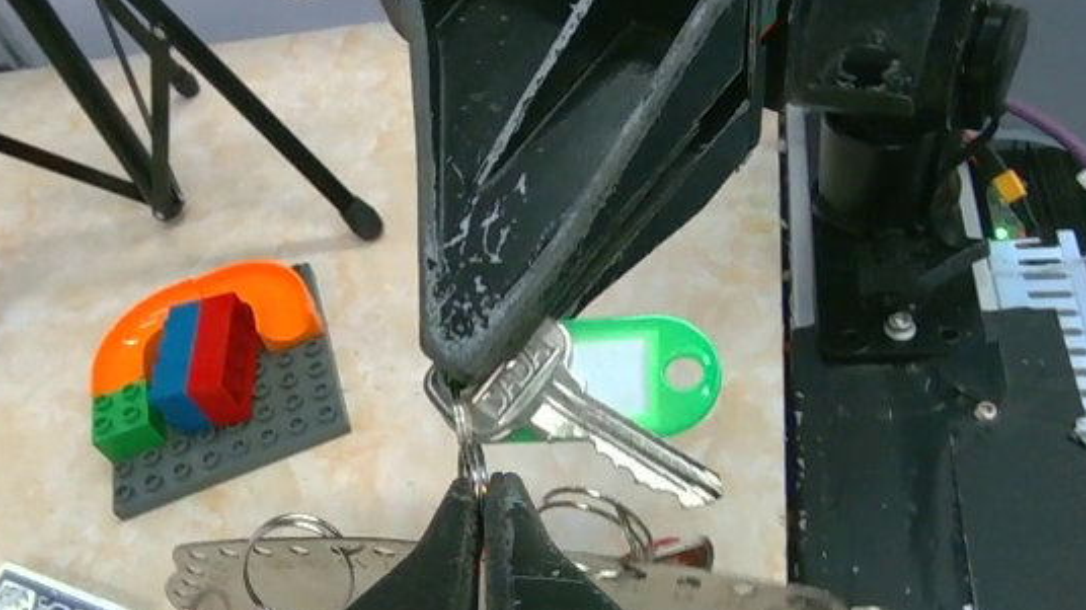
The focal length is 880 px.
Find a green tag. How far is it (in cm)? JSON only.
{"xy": [627, 349], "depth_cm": 14.8}
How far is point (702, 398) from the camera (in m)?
0.145
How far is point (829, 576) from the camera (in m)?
0.343
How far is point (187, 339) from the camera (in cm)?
45.2
